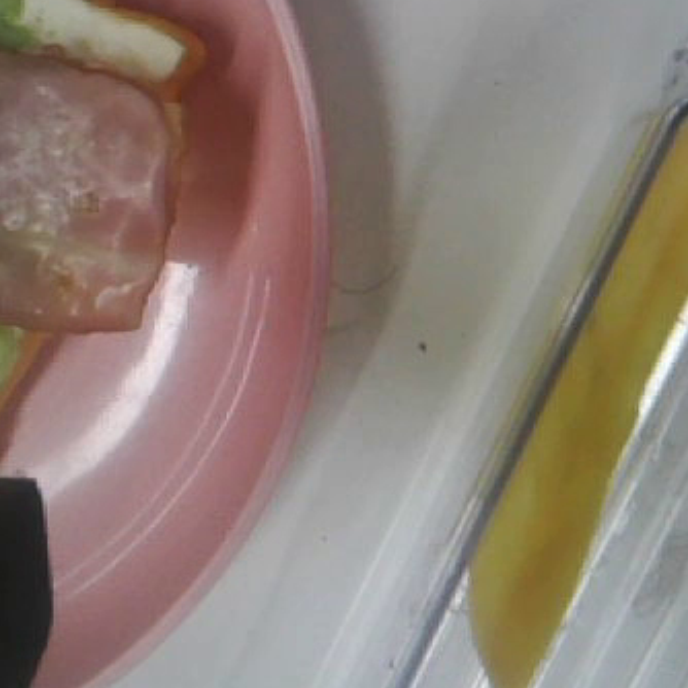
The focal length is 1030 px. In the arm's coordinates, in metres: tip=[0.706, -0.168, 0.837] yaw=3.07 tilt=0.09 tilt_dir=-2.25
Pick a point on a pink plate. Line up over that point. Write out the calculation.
Pink plate: at (153, 433)
Spot straight below the gripper: (413, 318)
Gap right in the picture: about -0.051 m
Gap up in the picture: about -0.021 m
Picture right, in the arm's axes = (cos(yaw), sin(yaw)) = (cos(3.07), sin(3.07)) = (-0.997, 0.072)
Picture up, in the arm's axes = (-sin(yaw), cos(yaw)) = (-0.072, -0.997)
Move = gap right * picture right + gap up * picture up = -0.051 * (-0.997, 0.072) + (-0.021) * (-0.072, -0.997) = (0.052, 0.017) m
Goal = tip + move = (0.706, -0.168) + (0.052, 0.017) = (0.758, -0.151) m
Length of the move = sqrt(0.052^2 + 0.017^2) = 0.055 m
Lined up before the move (within 0.02 m)? 0.055 >= 0.02, so no
